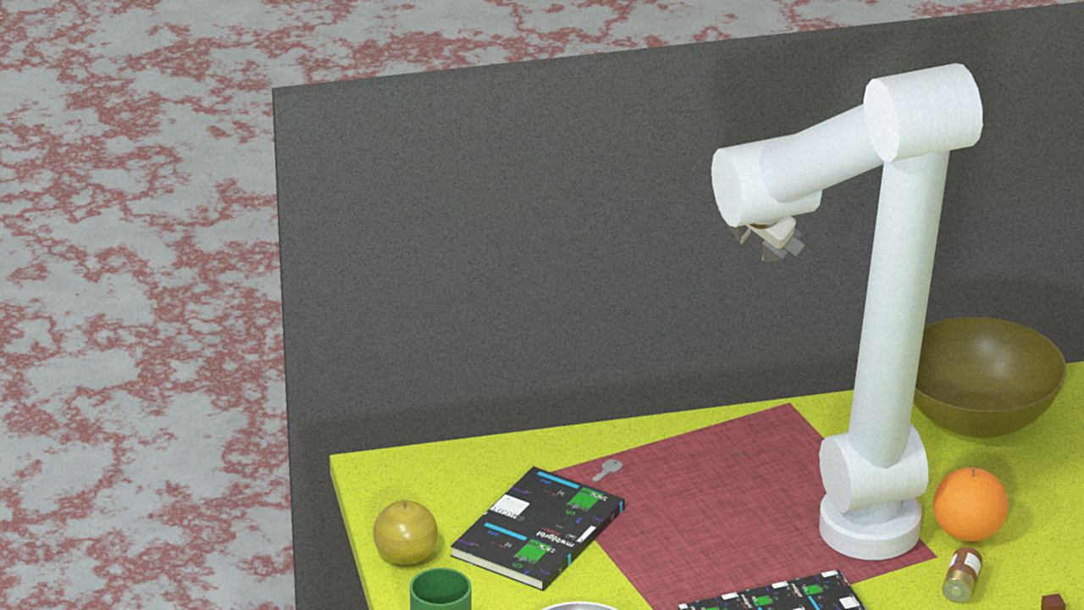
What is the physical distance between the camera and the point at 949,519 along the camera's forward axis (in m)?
4.075

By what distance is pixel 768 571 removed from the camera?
406.2 centimetres

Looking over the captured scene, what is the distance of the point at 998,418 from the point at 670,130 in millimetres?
551

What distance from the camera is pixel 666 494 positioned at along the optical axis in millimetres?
4182

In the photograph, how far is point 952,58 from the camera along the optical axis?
4.463m

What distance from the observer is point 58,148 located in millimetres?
6570

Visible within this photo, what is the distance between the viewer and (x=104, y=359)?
19.727ft

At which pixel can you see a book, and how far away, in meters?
(538,528), 4.105 meters

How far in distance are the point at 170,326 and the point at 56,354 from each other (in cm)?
19.9

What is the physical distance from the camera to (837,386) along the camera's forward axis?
4.699m

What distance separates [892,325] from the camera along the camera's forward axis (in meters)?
3.898

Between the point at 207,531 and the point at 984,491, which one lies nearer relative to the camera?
the point at 984,491

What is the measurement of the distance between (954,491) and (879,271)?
1.095ft

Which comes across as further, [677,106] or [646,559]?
[677,106]

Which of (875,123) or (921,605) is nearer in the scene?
(875,123)

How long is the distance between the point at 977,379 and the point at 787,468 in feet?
0.945

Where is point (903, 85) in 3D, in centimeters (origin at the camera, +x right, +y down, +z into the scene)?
(36.6, -22.3, 371.8)

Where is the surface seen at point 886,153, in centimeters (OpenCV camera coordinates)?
(35.1, -15.4, 374.7)

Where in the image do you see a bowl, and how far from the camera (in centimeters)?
[986, 375], 435.6 centimeters
